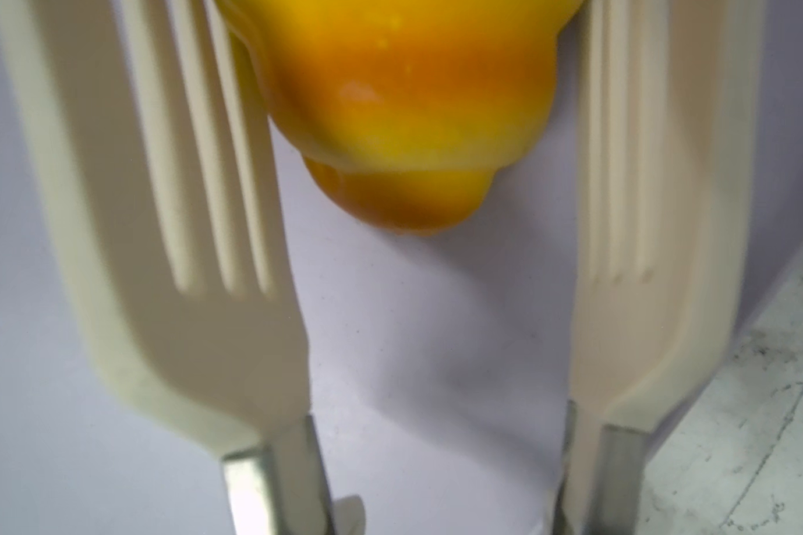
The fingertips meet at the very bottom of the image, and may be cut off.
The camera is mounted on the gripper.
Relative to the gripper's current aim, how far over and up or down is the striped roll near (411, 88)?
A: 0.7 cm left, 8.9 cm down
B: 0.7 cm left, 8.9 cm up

B

